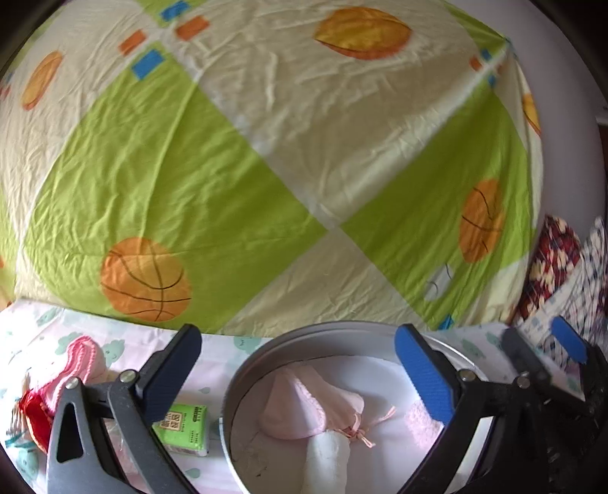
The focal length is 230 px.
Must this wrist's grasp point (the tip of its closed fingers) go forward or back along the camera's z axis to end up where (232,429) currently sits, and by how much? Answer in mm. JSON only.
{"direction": "forward", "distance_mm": 36}

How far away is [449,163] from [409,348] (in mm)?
328

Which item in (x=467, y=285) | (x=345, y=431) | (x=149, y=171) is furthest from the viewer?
(x=467, y=285)

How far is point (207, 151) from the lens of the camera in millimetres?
218

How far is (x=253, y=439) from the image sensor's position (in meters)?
0.165

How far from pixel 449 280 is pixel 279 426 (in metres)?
0.358

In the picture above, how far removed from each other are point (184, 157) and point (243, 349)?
257 millimetres

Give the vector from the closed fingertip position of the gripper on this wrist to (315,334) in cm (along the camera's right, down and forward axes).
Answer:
(2.3, 5.6, 14.3)

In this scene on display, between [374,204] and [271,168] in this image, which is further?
[374,204]

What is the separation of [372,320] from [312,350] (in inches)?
5.15

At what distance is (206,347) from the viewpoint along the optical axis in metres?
0.295

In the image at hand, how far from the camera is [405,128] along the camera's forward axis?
0.800ft

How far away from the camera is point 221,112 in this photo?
0.206 m

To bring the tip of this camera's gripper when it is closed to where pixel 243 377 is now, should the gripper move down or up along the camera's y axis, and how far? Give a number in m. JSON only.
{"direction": "down", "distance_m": 0.075}

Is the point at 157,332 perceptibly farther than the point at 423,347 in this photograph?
Yes

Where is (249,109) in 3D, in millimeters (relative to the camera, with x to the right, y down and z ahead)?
(-51, -163, 209)

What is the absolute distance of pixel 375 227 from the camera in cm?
30.2

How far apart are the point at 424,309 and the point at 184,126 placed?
1.483 feet

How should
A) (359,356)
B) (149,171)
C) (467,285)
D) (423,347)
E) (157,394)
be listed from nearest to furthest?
(157,394), (423,347), (149,171), (359,356), (467,285)

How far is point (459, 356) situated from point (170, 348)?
0.298m

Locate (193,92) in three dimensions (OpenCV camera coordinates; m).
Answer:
(-0.116, -0.187, 0.190)

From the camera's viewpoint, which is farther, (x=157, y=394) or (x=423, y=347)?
(x=423, y=347)

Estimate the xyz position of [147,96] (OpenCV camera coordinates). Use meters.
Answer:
(-0.177, -0.193, 0.179)

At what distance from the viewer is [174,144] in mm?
208

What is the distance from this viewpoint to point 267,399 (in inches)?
8.19

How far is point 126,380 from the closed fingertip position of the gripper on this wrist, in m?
0.095

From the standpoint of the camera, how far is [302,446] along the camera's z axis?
15.7 centimetres
